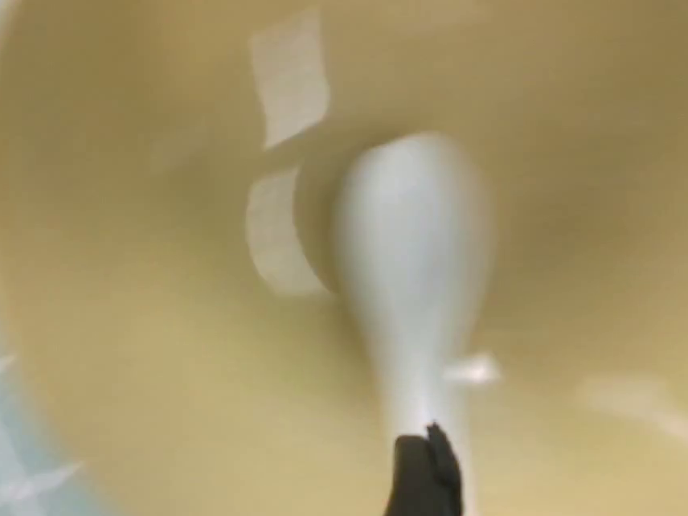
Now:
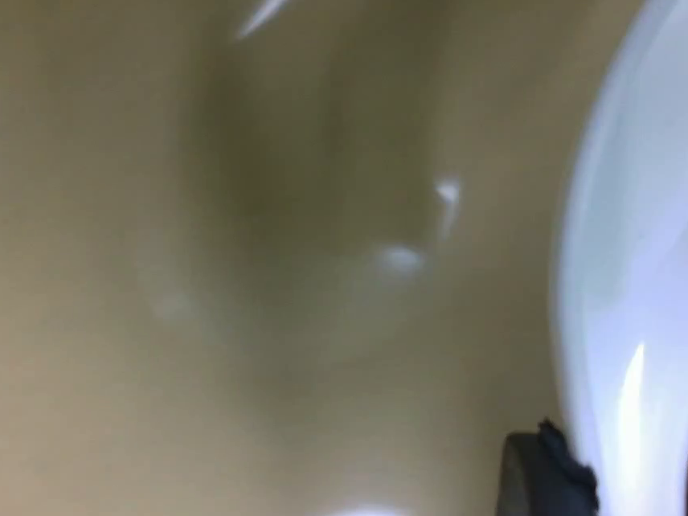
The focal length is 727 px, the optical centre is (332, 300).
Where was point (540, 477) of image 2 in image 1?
on the gripper
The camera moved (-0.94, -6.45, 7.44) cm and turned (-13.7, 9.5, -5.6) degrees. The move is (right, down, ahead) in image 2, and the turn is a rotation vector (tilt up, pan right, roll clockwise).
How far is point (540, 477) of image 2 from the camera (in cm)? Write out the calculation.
Match in image 1: it moves with the camera, so can't triangulate
Estimated depth ≈ 9.6 cm
